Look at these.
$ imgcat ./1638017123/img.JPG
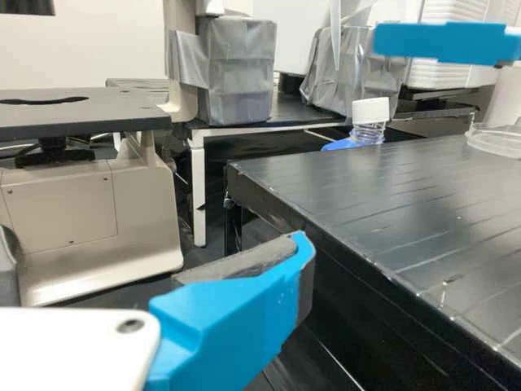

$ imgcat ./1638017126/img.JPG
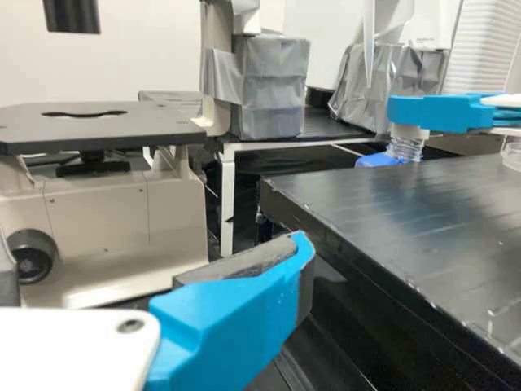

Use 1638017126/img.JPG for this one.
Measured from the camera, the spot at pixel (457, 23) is 475mm away.
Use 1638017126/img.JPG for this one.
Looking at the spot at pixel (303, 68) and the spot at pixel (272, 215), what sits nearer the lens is the spot at pixel (272, 215).
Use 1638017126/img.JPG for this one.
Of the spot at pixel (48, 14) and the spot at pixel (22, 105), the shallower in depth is the spot at pixel (48, 14).
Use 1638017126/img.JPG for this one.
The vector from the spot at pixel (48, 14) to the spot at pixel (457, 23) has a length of 479mm.
